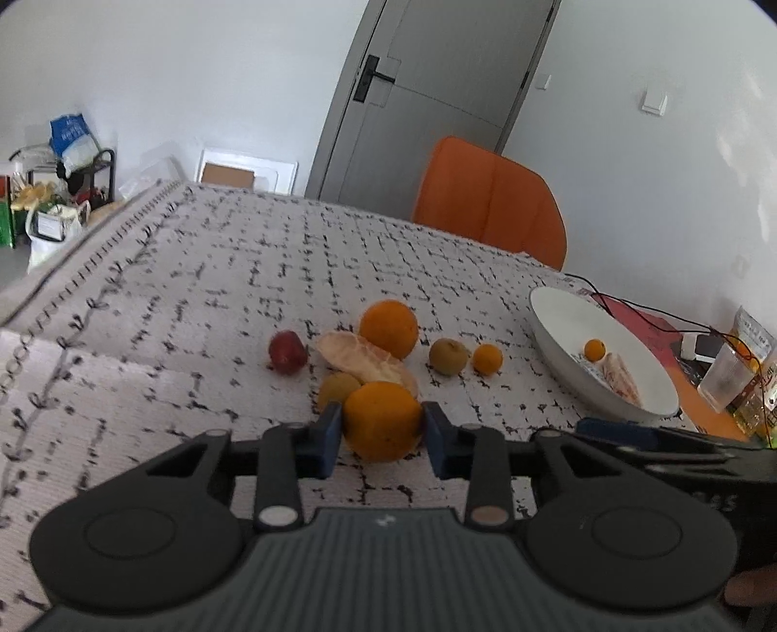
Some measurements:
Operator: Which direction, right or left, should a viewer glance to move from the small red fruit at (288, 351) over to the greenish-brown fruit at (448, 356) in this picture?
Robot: right
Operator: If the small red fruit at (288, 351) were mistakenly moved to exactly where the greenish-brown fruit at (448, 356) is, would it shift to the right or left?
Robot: right
